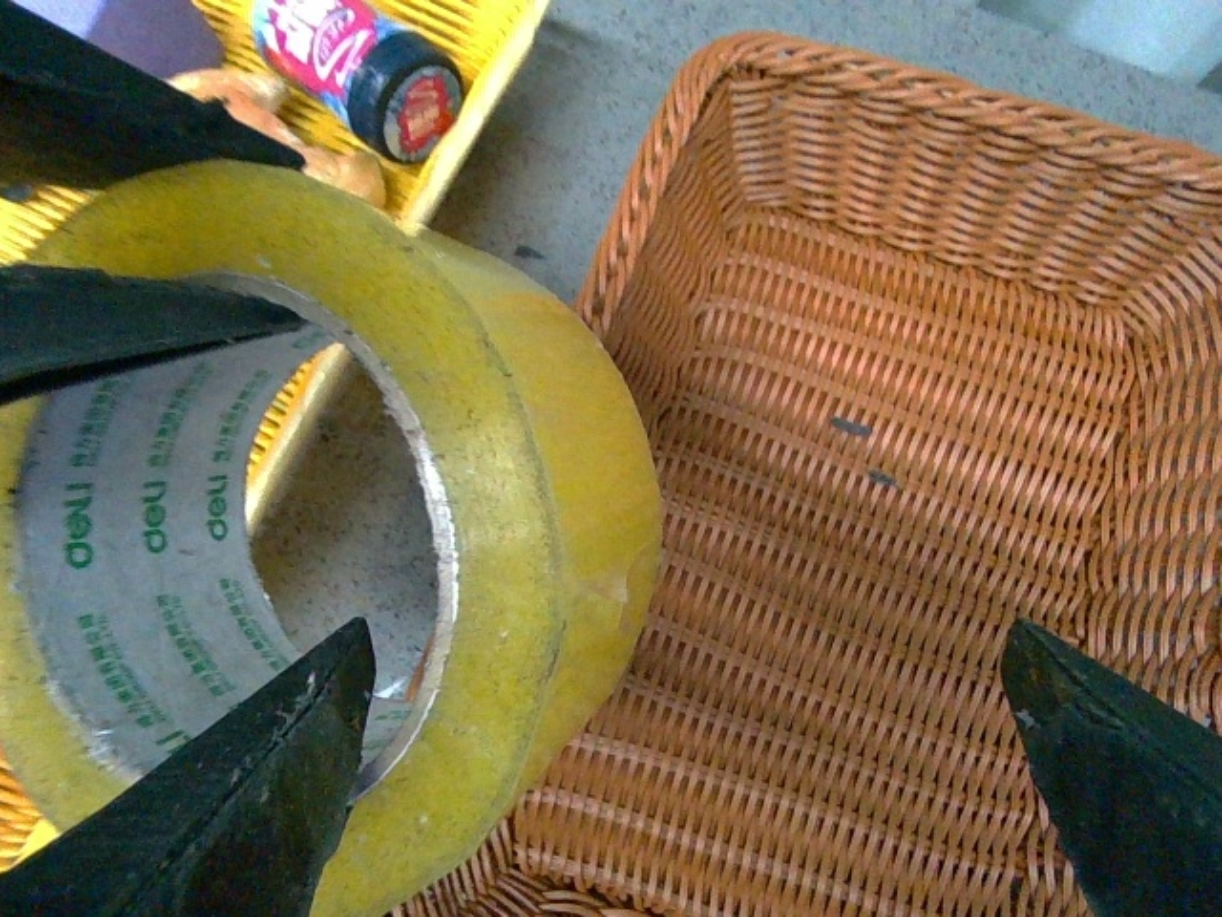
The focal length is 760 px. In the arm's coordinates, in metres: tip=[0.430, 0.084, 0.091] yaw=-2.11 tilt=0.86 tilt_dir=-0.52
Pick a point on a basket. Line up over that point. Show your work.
Basket: at (902, 304)
Spot straight below the gripper: (640, 696)
Gap right in the picture ~ 0.105 m
Gap up in the picture ~ 0.155 m
Picture right, in the arm's axes = (cos(yaw), sin(yaw)) = (cos(-2.11), sin(-2.11)) = (-0.513, -0.858)
Picture up, in the arm's axes = (-sin(yaw), cos(yaw)) = (0.858, -0.513)
Move = gap right * picture right + gap up * picture up = 0.105 * (-0.513, -0.858) + 0.155 * (0.858, -0.513) = (0.079, -0.170) m
Goal = tip + move = (0.430, 0.084) + (0.079, -0.170) = (0.509, -0.086) m
Distance to move = sqrt(0.079**2 + (-0.170)**2) = 0.187 m
Already lined up (within 0.02 m)? 0.187 >= 0.02, so no
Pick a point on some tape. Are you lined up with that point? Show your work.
Tape: at (142, 625)
Spot straight below the gripper: (640, 696)
Gap right in the picture ~ -0.095 m
Gap up in the picture ~ 0.005 m
Picture right, in the arm's axes = (cos(yaw), sin(yaw)) = (cos(-2.11), sin(-2.11)) = (-0.513, -0.858)
Picture up, in the arm's axes = (-sin(yaw), cos(yaw)) = (0.858, -0.513)
Move = gap right * picture right + gap up * picture up = -0.095 * (-0.513, -0.858) + 0.005 * (0.858, -0.513) = (0.053, 0.079) m
Goal = tip + move = (0.430, 0.084) + (0.053, 0.079) = (0.483, 0.163) m
Distance to move = sqrt(0.053**2 + 0.079**2) = 0.095 m
Lined up (within 0.02 m)? 0.095 >= 0.02, so no
